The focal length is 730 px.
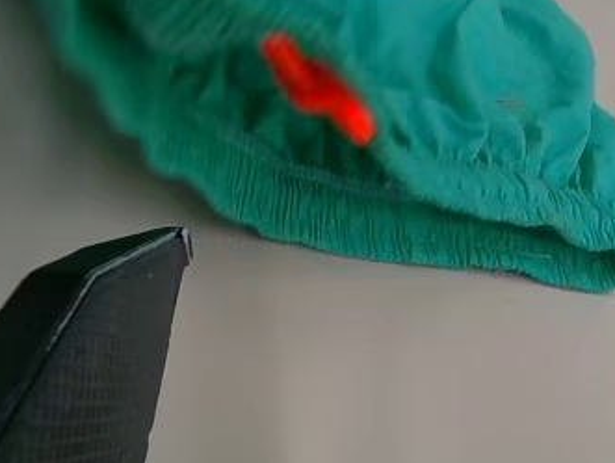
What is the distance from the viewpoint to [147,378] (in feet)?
0.29

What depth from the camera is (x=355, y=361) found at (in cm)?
19.3

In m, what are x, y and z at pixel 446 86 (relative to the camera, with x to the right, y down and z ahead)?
(0.050, -0.052, 0.256)

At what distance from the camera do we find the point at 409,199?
0.23 m

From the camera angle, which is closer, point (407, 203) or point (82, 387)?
point (82, 387)

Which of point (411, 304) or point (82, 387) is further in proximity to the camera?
point (411, 304)

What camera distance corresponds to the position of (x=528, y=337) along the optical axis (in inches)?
8.43

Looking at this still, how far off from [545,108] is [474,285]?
96 millimetres

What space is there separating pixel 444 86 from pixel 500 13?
6.9 centimetres

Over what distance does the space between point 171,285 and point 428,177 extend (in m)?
0.14

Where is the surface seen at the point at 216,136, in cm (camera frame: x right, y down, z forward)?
(-2.6, -2.7, 21.4)

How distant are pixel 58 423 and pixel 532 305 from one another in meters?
0.18

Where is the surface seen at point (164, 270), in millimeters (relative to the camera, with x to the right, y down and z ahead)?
(-18, 5, 94)

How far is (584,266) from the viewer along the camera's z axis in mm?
241

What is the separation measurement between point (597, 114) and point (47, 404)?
0.27 m

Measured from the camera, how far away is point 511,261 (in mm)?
233

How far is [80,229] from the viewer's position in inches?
7.69

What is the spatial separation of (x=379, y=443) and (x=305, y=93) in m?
0.09

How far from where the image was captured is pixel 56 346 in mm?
67

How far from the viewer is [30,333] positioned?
0.224 ft

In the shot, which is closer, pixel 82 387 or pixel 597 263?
pixel 82 387
